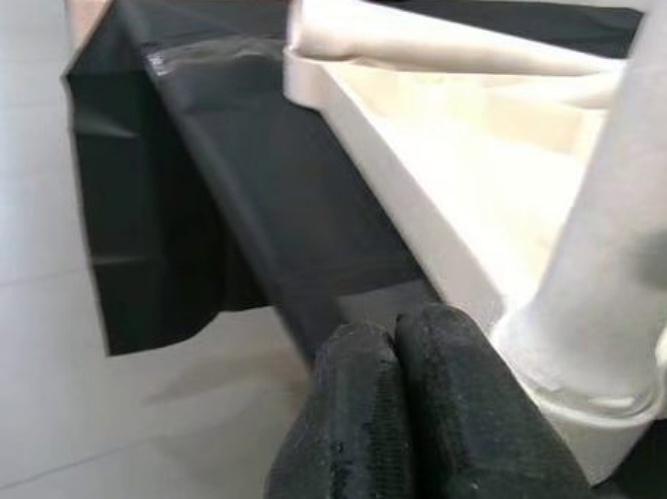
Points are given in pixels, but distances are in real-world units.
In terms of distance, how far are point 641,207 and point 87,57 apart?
0.647 meters

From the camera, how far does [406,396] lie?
0.076 meters

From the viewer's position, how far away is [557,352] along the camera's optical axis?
171mm

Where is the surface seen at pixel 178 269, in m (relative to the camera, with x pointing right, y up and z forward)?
(-0.207, -0.027, 0.816)

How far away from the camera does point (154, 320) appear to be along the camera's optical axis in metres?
0.858

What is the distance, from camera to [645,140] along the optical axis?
14.2 cm

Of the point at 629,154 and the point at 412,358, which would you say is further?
the point at 629,154

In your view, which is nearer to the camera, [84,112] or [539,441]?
[539,441]

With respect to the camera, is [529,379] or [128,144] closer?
[529,379]

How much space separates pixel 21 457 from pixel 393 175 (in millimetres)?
825

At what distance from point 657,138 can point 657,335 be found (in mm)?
57

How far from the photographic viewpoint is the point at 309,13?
41.8 cm

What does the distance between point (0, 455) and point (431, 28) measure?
858mm

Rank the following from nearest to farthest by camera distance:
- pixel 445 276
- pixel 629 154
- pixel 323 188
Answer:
pixel 629 154
pixel 445 276
pixel 323 188

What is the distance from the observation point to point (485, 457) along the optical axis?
0.060 m

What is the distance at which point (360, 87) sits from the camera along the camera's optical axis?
1.308 feet

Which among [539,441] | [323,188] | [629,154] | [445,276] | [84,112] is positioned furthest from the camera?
[84,112]

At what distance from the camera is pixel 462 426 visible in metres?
0.064

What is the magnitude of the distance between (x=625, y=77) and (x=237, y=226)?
0.223m

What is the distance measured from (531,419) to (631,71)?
0.114 meters

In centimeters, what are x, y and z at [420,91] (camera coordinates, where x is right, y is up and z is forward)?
(5.8, 10.3, 39.0)

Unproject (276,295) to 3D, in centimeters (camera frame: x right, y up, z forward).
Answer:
(-2.6, -2.2, 28.0)

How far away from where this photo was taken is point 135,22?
575 millimetres
